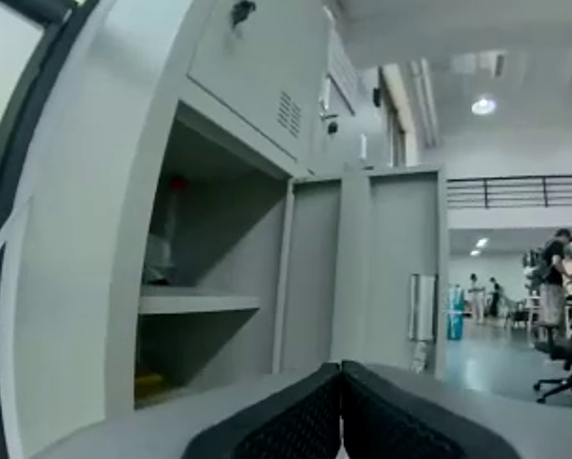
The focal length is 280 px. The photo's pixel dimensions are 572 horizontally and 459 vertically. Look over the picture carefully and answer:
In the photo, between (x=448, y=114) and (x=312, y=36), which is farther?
(x=448, y=114)

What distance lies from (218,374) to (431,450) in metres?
0.53

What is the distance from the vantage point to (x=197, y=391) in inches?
20.68

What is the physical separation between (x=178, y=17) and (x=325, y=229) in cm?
34.7

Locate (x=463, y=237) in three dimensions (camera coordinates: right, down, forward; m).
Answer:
(3.579, 0.170, 5.109)

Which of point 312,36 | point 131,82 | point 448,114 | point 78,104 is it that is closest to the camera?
point 131,82

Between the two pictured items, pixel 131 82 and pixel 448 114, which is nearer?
pixel 131 82

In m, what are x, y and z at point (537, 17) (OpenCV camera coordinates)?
(1.387, -1.229, 1.012)

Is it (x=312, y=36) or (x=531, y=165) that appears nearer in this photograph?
(x=312, y=36)

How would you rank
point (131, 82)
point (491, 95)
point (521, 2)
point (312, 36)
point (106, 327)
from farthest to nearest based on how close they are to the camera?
point (491, 95), point (521, 2), point (312, 36), point (131, 82), point (106, 327)

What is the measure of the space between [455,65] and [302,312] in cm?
568.9

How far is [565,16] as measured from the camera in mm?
912

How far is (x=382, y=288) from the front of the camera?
1.221 feet

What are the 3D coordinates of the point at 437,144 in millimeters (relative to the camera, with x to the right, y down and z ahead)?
(3244, -1867, 5504)

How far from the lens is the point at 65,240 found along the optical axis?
0.30 m

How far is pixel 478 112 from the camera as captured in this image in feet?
15.61

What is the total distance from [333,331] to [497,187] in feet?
20.37

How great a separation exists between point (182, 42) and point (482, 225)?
6152mm

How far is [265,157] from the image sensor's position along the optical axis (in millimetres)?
414

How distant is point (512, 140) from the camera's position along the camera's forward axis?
15.302ft

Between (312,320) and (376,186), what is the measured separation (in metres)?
0.23

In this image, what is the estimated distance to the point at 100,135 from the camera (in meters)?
0.30

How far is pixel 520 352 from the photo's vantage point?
265.4 cm
